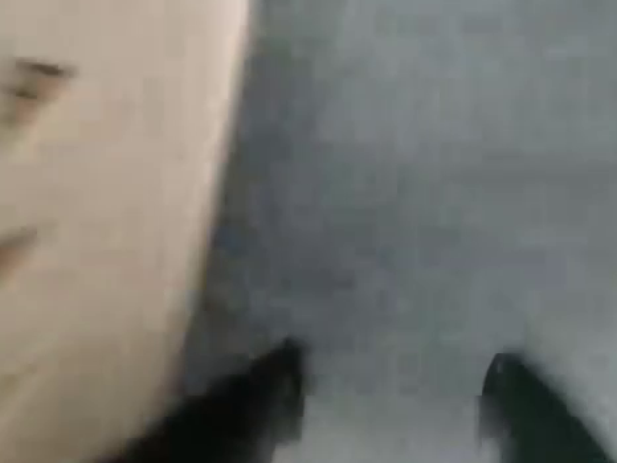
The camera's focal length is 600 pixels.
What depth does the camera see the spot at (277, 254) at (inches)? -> about 4.2 in
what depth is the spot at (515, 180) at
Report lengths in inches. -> about 4.0 in
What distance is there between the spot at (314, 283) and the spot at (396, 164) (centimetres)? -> about 2.7 cm
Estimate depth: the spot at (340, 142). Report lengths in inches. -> about 3.9 in
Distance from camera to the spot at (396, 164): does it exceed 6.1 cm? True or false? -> true
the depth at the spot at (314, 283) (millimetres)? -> about 110 mm
